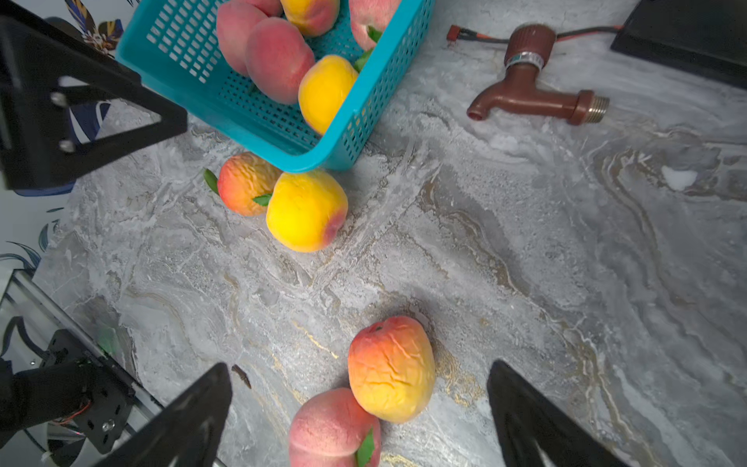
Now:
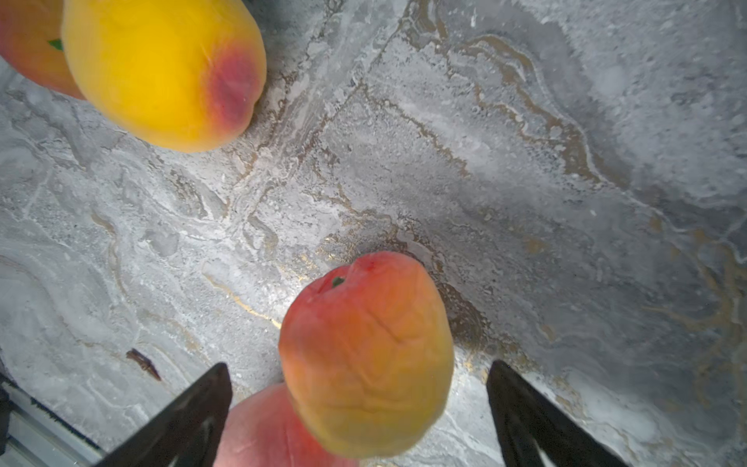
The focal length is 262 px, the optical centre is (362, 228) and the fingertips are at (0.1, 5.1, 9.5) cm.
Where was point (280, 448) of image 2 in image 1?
[345, 412]
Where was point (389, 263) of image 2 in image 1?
[406, 322]
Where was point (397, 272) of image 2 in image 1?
[410, 327]
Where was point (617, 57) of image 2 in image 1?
[519, 231]
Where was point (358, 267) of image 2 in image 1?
[389, 322]
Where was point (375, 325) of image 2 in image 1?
[398, 349]
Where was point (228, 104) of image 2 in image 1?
[330, 234]
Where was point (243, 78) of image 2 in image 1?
[338, 222]
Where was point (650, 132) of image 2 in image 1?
[537, 269]
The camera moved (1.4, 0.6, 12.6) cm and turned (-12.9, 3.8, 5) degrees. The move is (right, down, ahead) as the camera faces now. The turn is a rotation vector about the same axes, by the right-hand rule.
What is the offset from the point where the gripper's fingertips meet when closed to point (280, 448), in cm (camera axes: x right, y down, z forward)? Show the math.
Same point in image 1: (345, 412)
Lens distortion: small
With the camera's turn undone = (345, 412) rotated by (12.9, -3.8, -5) degrees = (342, 337)
Disparity in y = 337 - 448 = -111 px
Pixels from centre = 337 - 228 = 109 px
Depth = (focal length * move down - pixels from centre * move ahead) / disparity = (262 * 0.6 - 109 * 12.6) / (-111) = (157.2 - 1373.4) / (-111) = -1216.2 / (-111) = 11.0 cm
Right of the camera: about -3.4 cm
Down from the camera: about 8.6 cm
From the fingertips = (right, down, depth) - fingertips = (-3.4, 8.6, 11.0) - (0.1, 5.1, 9.5) = (-3.5, 3.5, 1.5) cm
Would the fingertips close on that exact spot? no
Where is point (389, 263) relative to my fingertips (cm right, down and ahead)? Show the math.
Same point in image 1: (406, 322)
Lens distortion: small
With the camera's turn undone = (406, 322) rotated by (12.9, -3.8, -5) degrees = (392, 256)
Disparity in y = 256 - 263 = -7 px, too small to triangulate
Depth by eye: about 10.2 cm
Right of the camera = (x - centre x) * depth / focal length = (389 - 362) * 10.2 / 262 = 1.1 cm
Down from the camera = (y - centre y) * depth / focal length = (263 - 228) * 10.2 / 262 = 1.4 cm
From the fingertips = (right, down, depth) - fingertips = (1.1, 1.4, 10.2) - (0.1, 5.1, 9.5) = (1.0, -3.7, 0.7) cm
Would the fingertips close on that exact spot? no
